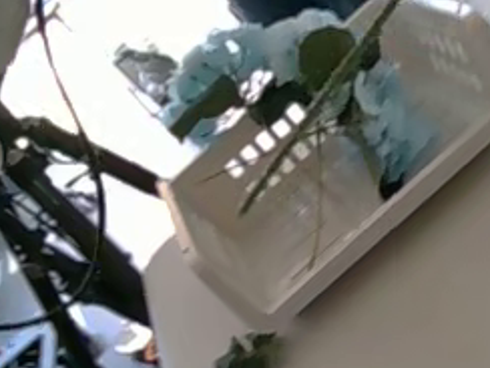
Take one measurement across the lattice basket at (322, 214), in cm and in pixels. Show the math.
Actual size ≈ 36.2 cm
Opposite edges: (200, 277), (487, 22)
Apparent size = √((487 − 200)² + (277 − 22)²) = 384 px
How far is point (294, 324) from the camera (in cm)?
79.1
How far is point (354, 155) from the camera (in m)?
0.93
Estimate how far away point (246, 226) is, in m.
0.97
